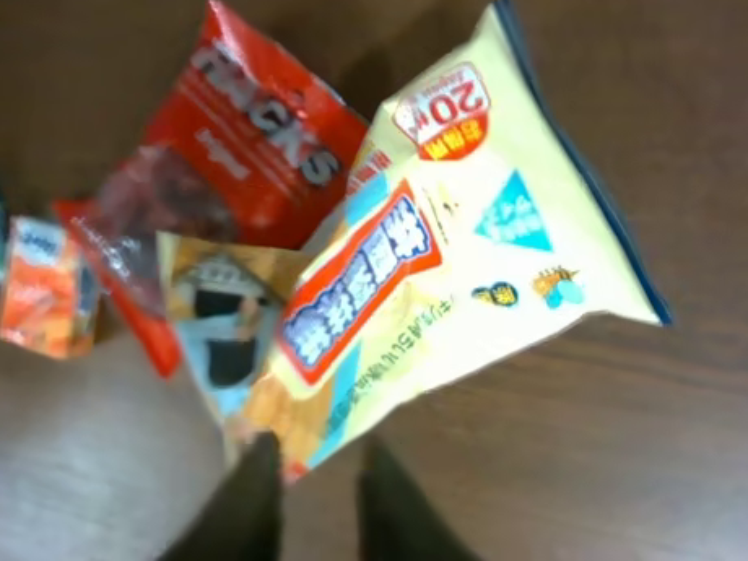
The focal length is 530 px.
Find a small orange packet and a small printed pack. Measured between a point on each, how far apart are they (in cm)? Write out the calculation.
Small orange packet: at (52, 291), depth ≈ 29.9 cm
Small printed pack: at (469, 252), depth ≈ 21.3 cm
Difference in the image plane ≈ 21.3 cm
Depth difference = 29.9 - 21.3 = 8.6 cm
Distance = √(difference in the image plane² + depth difference²) = √(21.3² + 8.6²) = 23.0 cm
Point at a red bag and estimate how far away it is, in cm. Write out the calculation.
Location: (233, 176)
Opposite edges: (111, 296), (301, 66)
Span in the image = √((301 - 111)² + (296 - 66)²) = 298 px
Real span ≈ 15.4 cm
Distance from the camera = focal length × real span / span in the image = 530 × 15.4 / 298 = 27.4 cm
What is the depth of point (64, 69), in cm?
33.2
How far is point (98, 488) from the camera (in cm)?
32.1
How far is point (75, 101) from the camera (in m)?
0.33
